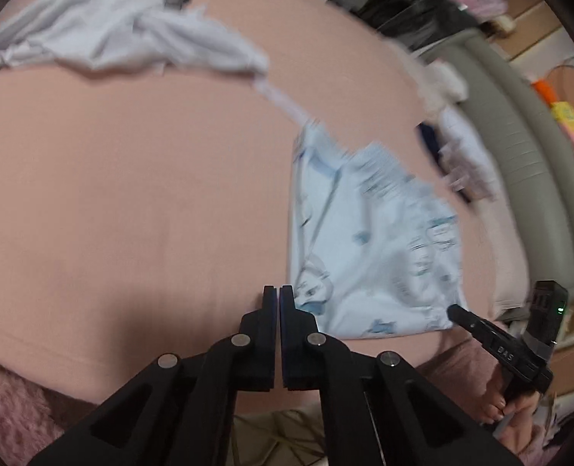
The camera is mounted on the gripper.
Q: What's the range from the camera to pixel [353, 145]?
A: 0.249 meters
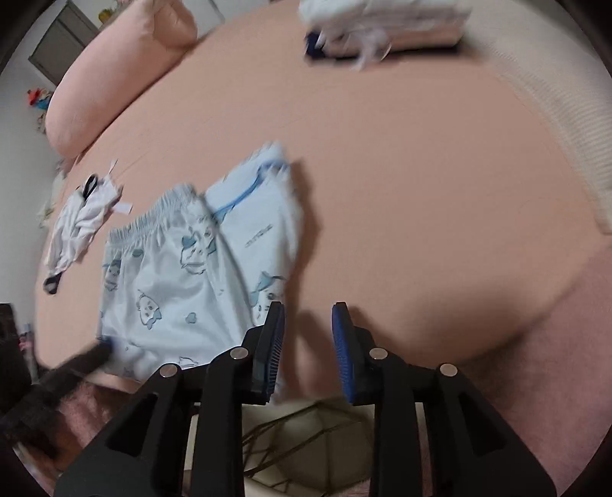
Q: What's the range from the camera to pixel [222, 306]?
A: 0.145 meters
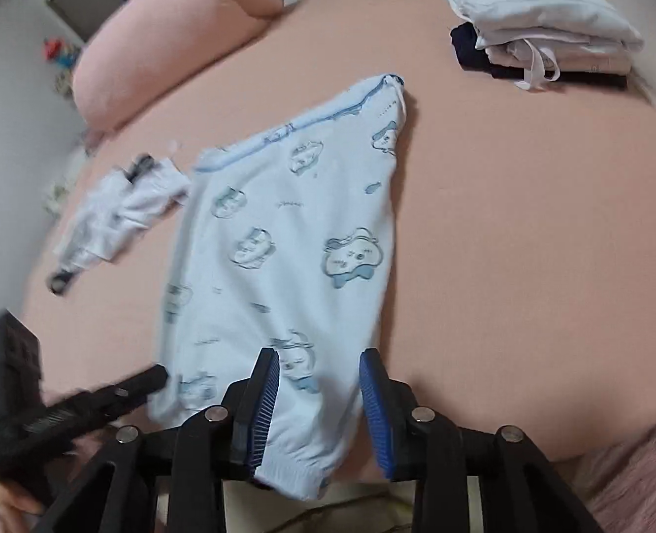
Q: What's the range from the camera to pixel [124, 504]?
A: 0.037 meters
